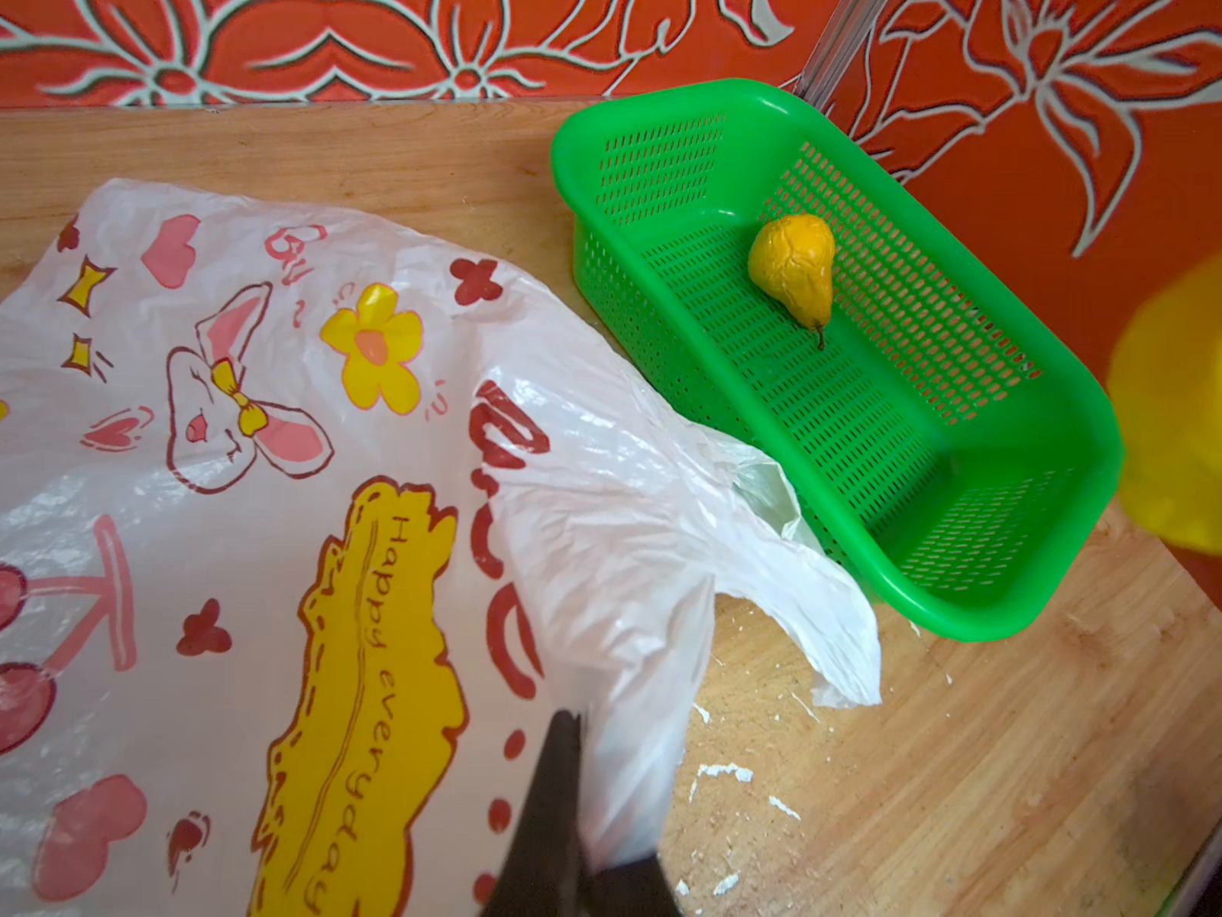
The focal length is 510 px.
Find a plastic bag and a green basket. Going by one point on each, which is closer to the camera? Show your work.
Plastic bag: at (142, 733), depth ≈ 20.4 cm
Green basket: at (941, 437), depth ≈ 42.6 cm
Depths: 20.4 < 42.6
Answer: plastic bag
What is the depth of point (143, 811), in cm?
19.3
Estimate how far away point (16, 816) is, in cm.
18.4
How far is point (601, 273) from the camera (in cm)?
35.2
